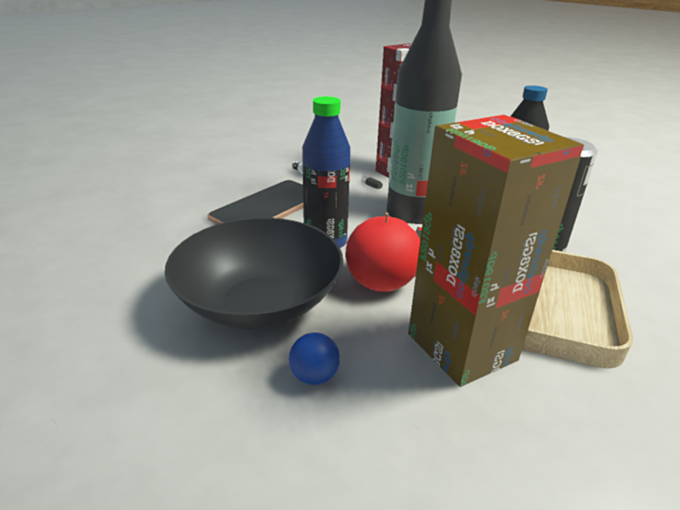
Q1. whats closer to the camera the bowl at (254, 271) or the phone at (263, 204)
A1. Looks like the bowl.

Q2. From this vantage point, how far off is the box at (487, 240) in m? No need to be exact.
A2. I'd estimate 0.34 m.

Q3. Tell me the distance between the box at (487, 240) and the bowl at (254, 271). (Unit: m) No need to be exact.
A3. ~0.28 m

